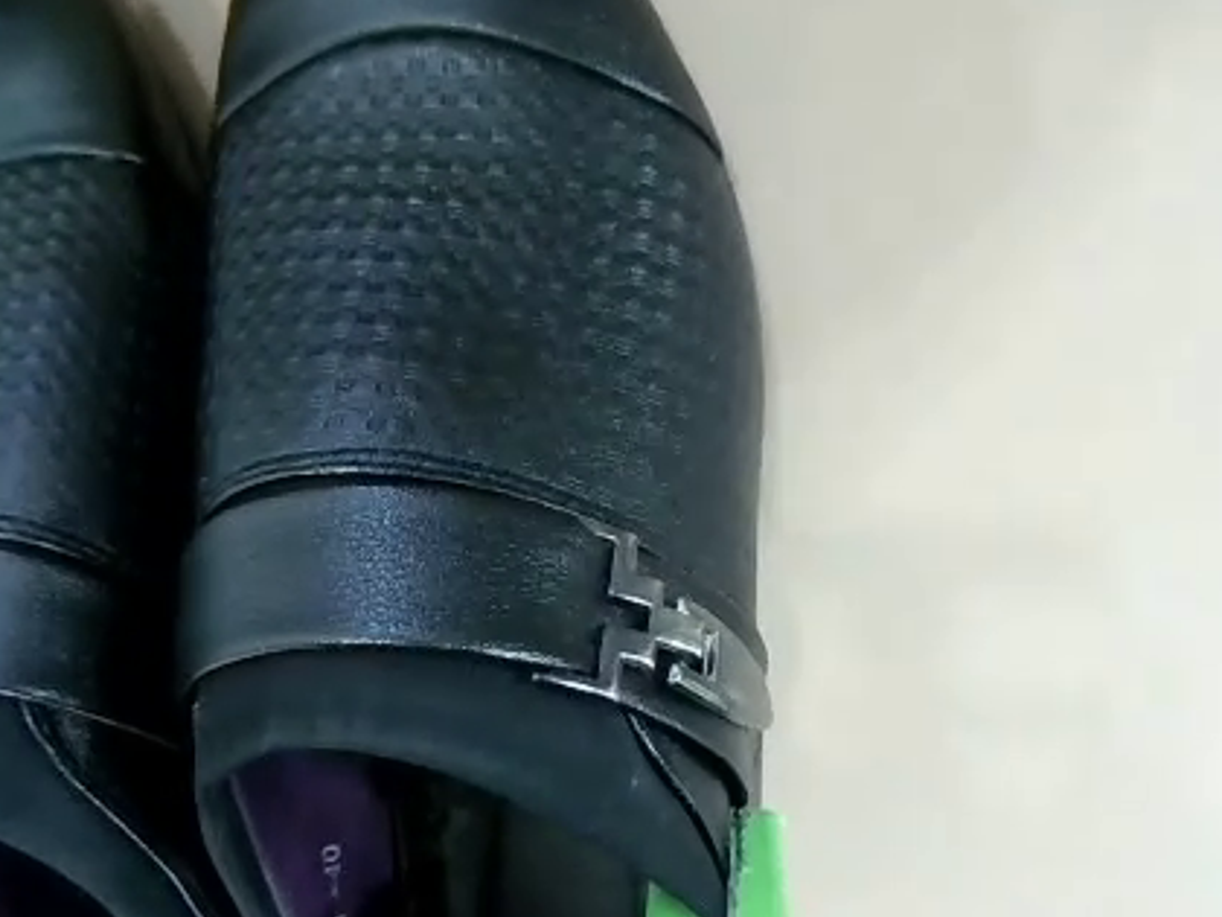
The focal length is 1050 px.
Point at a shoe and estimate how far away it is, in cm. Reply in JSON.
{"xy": [478, 662], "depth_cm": 11.4}
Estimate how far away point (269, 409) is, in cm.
12.6
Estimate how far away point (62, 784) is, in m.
0.129
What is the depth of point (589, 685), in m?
0.117
